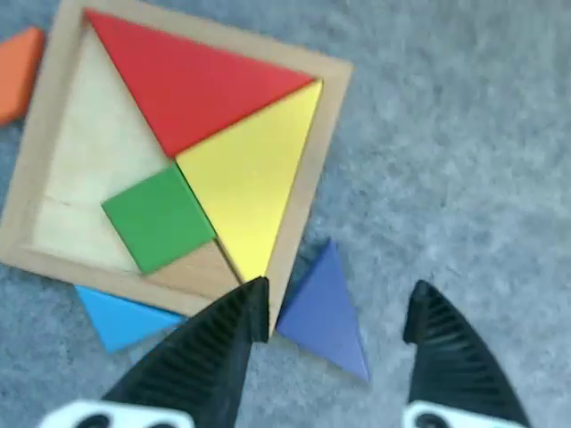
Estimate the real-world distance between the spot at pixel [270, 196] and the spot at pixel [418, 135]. 72 millimetres.
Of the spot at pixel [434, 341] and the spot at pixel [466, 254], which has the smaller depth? The spot at pixel [434, 341].
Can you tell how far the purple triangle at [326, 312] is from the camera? 175 millimetres.
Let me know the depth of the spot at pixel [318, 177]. 176 millimetres.
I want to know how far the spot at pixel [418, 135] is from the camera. 181 millimetres.
